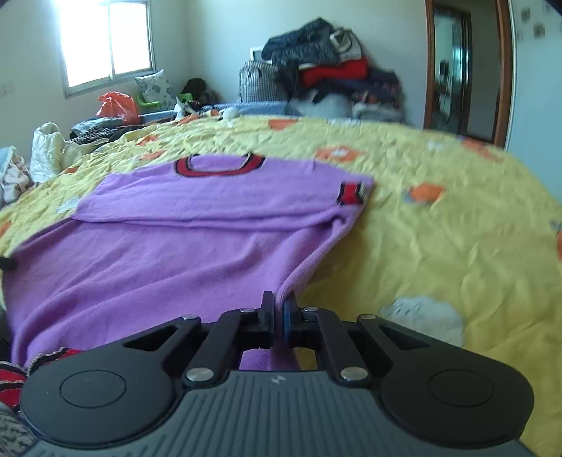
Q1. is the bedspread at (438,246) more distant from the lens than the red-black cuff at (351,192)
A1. no

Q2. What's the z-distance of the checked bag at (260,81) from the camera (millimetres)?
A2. 1784

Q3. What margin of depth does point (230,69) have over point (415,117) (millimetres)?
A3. 480

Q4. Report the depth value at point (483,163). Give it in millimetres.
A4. 444

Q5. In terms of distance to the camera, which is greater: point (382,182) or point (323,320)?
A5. point (382,182)

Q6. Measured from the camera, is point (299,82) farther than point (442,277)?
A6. yes

